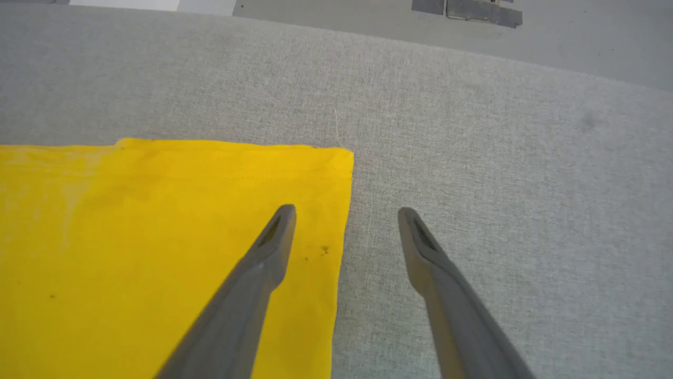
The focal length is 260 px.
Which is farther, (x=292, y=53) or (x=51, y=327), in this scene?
(x=292, y=53)

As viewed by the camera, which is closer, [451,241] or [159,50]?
[451,241]

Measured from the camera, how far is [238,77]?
0.546 ft

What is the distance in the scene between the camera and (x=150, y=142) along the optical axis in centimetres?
14.9

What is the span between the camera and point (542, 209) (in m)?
0.145

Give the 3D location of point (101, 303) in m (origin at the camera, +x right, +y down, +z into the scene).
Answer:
(-0.113, 0.056, 0.119)

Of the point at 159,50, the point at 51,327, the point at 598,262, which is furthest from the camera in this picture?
the point at 159,50

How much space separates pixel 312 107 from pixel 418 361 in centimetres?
14.9

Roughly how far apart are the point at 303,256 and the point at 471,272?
0.289 ft

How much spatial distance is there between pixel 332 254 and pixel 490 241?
0.282ft

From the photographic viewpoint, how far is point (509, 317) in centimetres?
12.9

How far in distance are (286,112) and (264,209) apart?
6.3 centimetres

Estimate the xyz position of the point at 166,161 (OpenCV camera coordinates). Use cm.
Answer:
(-9.4, -1.4, 14.1)

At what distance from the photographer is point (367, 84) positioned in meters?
0.167

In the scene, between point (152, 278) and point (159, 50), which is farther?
point (159, 50)

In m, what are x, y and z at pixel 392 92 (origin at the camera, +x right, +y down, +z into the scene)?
(0.036, -0.061, 0.165)

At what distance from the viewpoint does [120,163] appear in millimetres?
142

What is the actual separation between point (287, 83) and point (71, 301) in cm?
16.4

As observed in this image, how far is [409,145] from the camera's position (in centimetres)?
15.3

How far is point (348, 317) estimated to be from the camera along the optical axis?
0.420 feet

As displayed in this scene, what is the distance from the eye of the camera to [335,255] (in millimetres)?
133

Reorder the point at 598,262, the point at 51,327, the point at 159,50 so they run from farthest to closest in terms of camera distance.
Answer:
the point at 159,50
the point at 598,262
the point at 51,327
